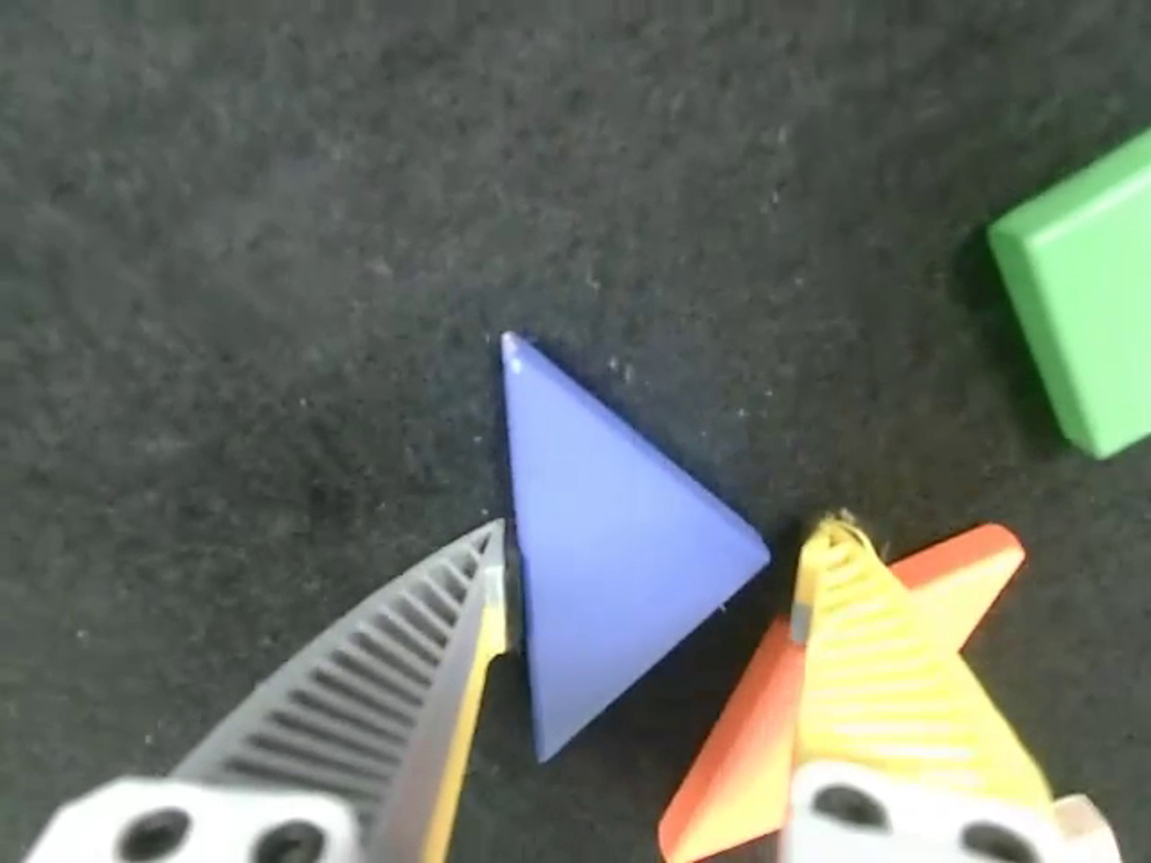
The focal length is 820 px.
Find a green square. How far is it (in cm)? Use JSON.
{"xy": [1090, 299], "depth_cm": 9.6}
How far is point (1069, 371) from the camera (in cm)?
10.0
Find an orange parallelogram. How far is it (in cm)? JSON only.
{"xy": [729, 766], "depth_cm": 12.3}
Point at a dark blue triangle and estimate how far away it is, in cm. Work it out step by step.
Pixel: (605, 540)
Opposite edges: (519, 547), (750, 524)
Size in pixels = √((750 - 519)² + (547 - 524)²) = 232 px
Real size ≈ 3.1 cm
Distance from the camera = focal length × real size / size in pixels = 820 × 3.1 / 232 = 11.0 cm
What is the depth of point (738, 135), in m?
0.095
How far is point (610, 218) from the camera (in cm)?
9.8
